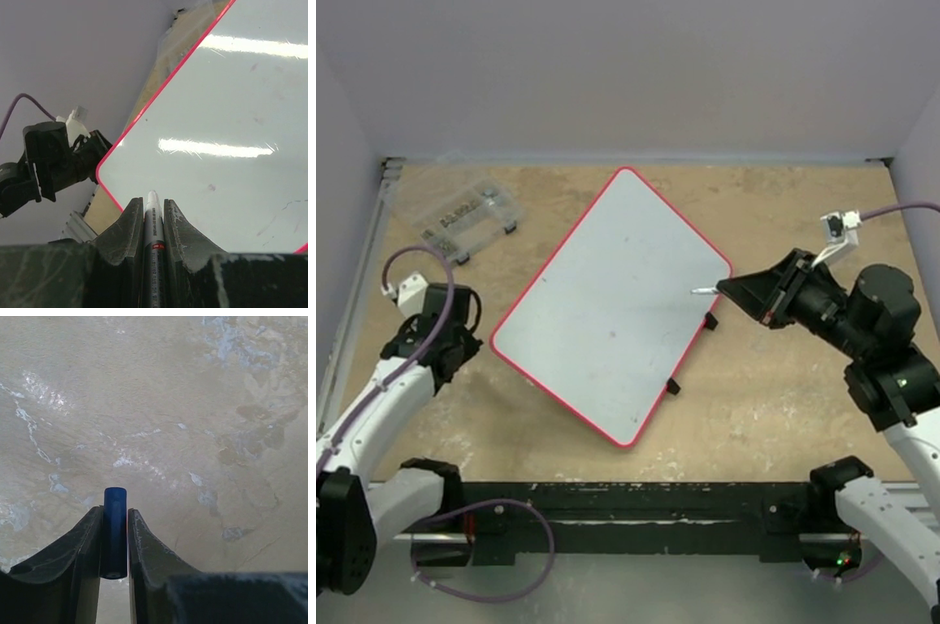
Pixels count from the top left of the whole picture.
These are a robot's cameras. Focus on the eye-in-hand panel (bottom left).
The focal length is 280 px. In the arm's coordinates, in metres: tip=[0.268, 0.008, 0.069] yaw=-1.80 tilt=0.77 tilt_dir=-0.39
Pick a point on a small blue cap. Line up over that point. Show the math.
Small blue cap: pixel (114, 535)
Spot straight below the gripper: (114, 514)
Gap right in the picture ≈ -0.004 m
Gap up in the picture ≈ -0.002 m
Picture right, in the arm's axes = (cos(yaw), sin(yaw)) = (cos(-1.80), sin(-1.80)) = (-0.227, -0.974)
Picture up, in the arm's axes = (-sin(yaw), cos(yaw)) = (0.974, -0.227)
Move = gap right × picture right + gap up × picture up = -0.004 × (-0.227, -0.974) + (-0.002) × (0.974, -0.227) = (-0.001, 0.004) m
New position = tip + move = (0.268, 0.008) + (-0.001, 0.004) = (0.267, 0.012) m
Length of the move = √((-0.001)² + 0.004²) = 0.004 m
Lined up before the move (within 0.02 m)? 0.004 < 0.02, so yes
